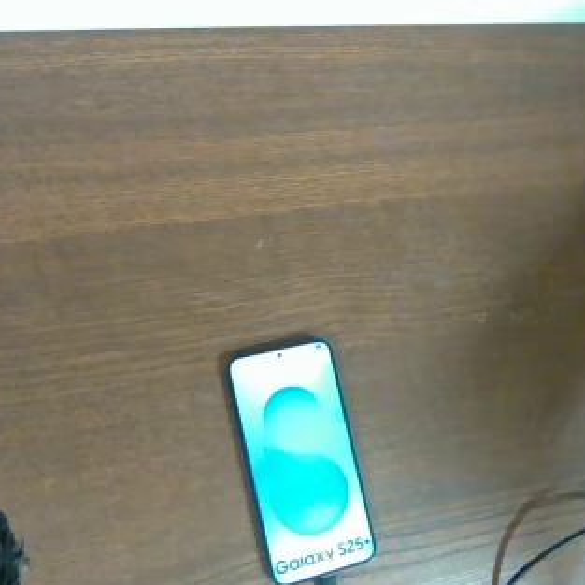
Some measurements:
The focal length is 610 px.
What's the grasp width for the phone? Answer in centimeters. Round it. 7
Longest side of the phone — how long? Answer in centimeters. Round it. 16
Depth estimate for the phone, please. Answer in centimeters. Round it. 42
